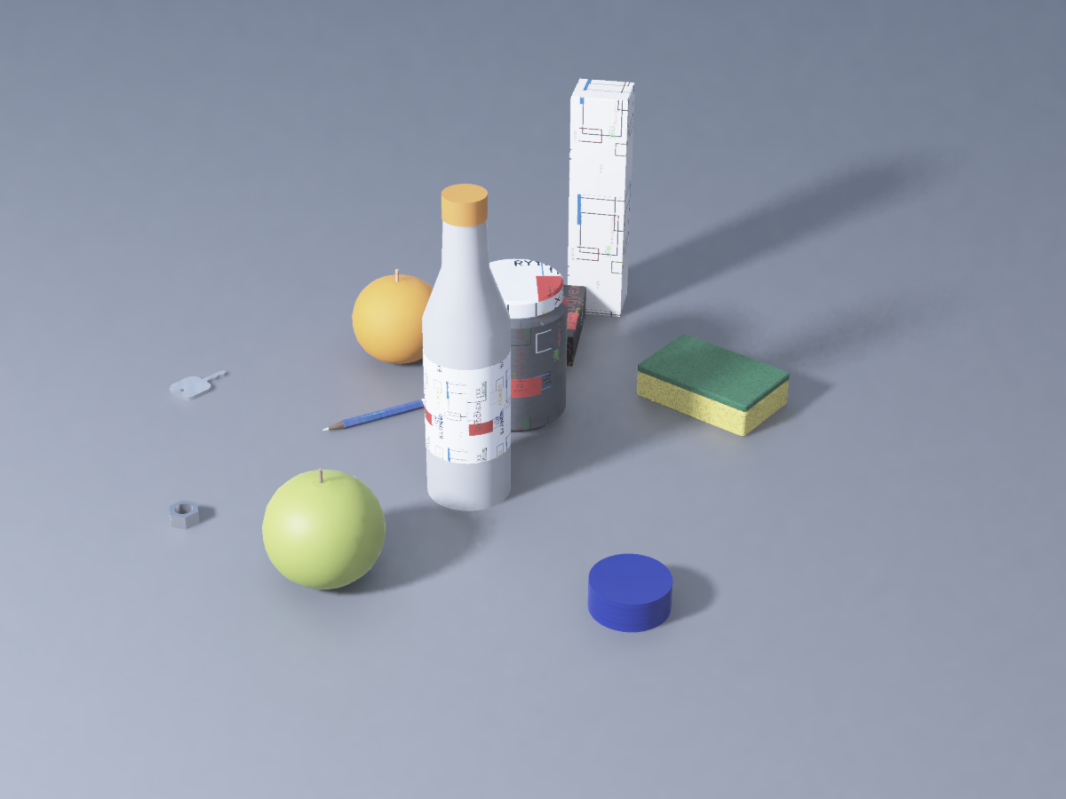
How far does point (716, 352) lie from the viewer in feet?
4.504

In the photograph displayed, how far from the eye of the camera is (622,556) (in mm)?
1154

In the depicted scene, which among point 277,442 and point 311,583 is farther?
point 277,442

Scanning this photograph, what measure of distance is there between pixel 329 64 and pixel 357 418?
776 mm

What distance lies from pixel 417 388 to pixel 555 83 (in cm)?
66.6

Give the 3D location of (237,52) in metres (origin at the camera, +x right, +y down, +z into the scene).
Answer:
(-0.340, -0.399, 2.019)

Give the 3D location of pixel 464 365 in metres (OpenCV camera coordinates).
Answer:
(-0.046, -0.023, 1.175)

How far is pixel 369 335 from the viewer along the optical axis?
1378 millimetres

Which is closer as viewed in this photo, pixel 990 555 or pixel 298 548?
pixel 298 548

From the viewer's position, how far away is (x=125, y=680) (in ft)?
3.541

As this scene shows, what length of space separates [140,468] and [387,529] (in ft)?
0.657

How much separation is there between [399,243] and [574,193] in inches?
9.09

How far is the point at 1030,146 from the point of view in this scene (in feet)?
5.897

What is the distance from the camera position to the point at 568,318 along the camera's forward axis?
1421 millimetres

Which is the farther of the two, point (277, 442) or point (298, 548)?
point (277, 442)

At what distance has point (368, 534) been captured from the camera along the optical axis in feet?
3.702

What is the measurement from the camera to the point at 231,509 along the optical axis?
1.237 metres
